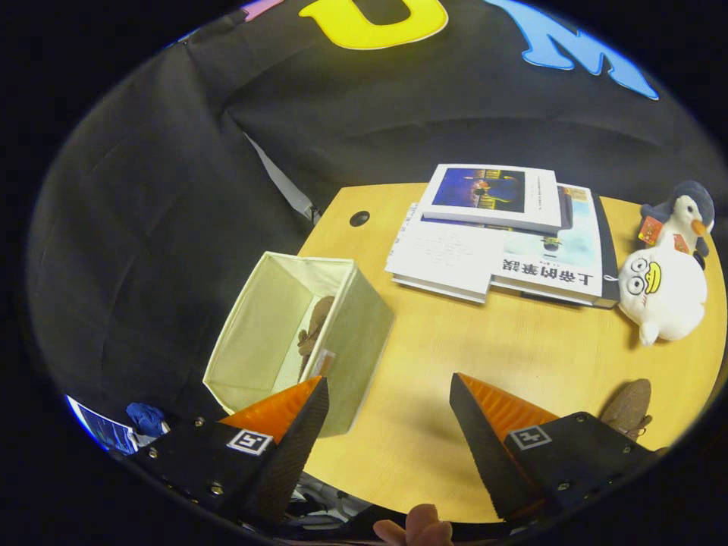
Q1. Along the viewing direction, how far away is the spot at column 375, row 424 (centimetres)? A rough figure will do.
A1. It's 32 centimetres away.

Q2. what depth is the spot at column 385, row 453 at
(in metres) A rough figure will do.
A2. 0.28 metres from the camera.

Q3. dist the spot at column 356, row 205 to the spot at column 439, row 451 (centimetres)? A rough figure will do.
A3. Around 68 centimetres, point to point.

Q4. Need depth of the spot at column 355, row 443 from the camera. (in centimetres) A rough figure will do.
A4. I'd say 31 centimetres.

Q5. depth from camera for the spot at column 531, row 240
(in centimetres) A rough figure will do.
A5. Its depth is about 30 centimetres.

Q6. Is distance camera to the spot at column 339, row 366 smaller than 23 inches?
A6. yes

